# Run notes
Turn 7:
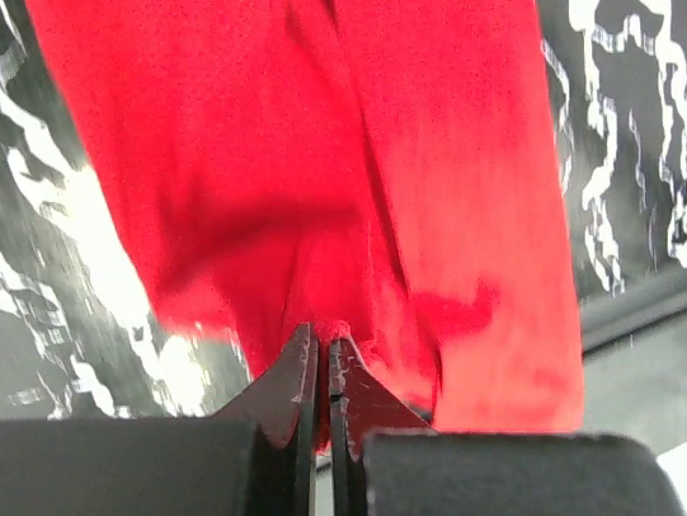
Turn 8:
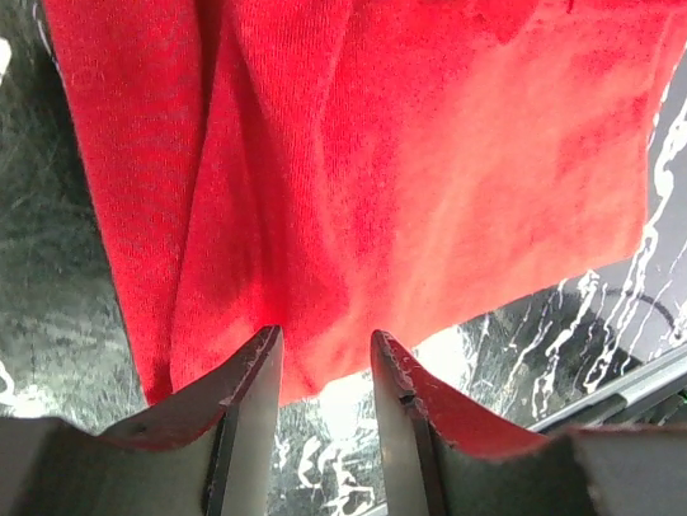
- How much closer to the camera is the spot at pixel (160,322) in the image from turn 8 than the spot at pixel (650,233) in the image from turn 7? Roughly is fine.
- 0.18 m
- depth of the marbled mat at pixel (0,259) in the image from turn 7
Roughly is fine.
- 0.23 m
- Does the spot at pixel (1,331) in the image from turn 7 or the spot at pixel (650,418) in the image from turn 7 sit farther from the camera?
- the spot at pixel (650,418) in the image from turn 7
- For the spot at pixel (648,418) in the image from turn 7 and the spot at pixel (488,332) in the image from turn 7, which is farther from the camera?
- the spot at pixel (648,418) in the image from turn 7
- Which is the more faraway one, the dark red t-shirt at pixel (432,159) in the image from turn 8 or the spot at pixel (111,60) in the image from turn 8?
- the dark red t-shirt at pixel (432,159) in the image from turn 8
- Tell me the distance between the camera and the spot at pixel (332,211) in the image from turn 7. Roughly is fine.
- 0.24 m
